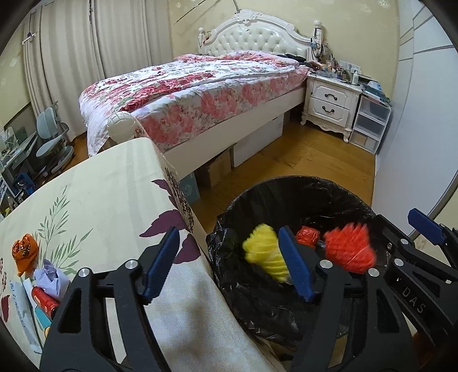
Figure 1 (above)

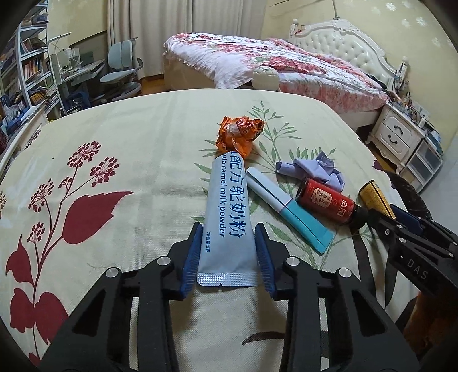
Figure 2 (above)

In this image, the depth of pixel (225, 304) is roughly 9.2 cm.
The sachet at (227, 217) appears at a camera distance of 11.0 cm.
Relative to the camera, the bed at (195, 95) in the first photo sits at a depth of 62.4 cm.
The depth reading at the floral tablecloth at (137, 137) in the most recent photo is 19.3 cm.
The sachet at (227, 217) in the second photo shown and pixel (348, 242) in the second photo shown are 11.0 cm apart.
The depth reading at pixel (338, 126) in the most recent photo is 26.1 cm.
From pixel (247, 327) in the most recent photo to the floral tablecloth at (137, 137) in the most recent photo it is 22.3 cm.
